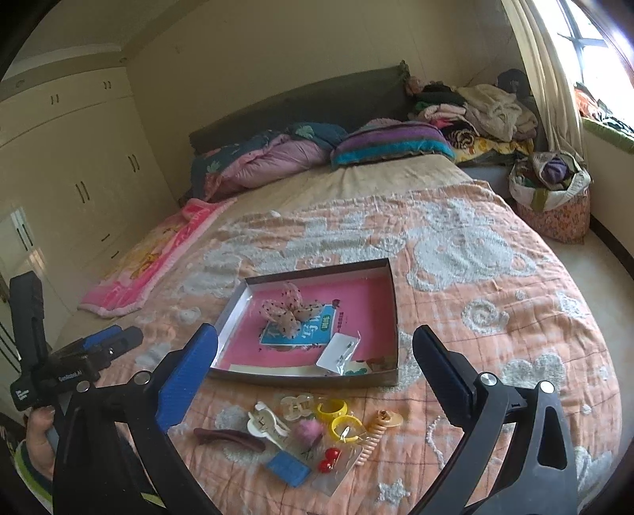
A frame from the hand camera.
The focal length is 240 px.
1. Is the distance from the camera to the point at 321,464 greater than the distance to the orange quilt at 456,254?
no
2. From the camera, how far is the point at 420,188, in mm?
That's 735 millimetres.
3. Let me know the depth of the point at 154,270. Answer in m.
Approximately 0.788 metres.
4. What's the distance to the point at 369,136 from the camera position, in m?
Approximately 1.112 metres.
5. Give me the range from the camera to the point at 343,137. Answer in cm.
I'd say 132.5 centimetres.
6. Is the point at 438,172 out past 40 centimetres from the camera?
yes
